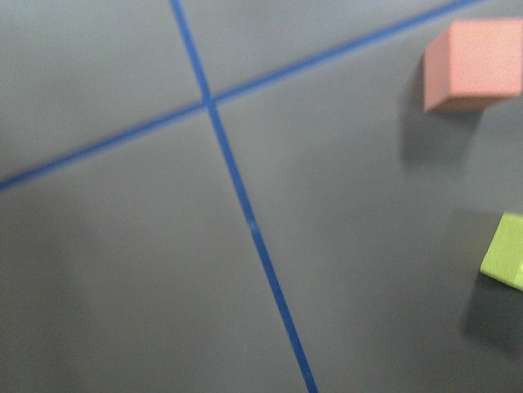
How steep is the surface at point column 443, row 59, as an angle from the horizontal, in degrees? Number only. 90
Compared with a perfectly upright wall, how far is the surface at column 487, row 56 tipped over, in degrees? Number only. 89
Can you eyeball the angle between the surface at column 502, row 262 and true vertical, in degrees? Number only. 2
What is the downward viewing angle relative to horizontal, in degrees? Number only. 86
